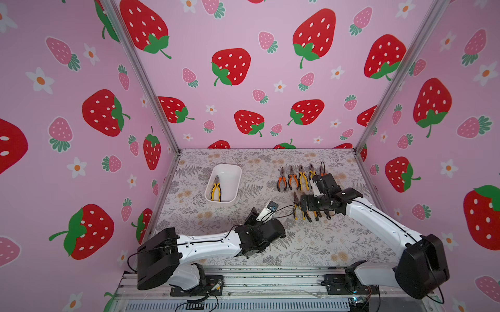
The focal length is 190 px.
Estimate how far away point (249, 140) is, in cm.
121.0
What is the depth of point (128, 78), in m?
0.813
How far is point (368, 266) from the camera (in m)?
0.615
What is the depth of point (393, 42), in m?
0.803
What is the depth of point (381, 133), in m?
1.048
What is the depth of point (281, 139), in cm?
120.6
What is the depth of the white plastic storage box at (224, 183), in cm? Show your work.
Actual span ≈ 22.5 cm
Edge pixels: (221, 203), (226, 163)
Apparent span = √((226 - 221)² + (203 - 163)²) = 40 px
Distance = focal length · actual span / apparent span = 190 · 22.5 / 40 = 106.9 cm
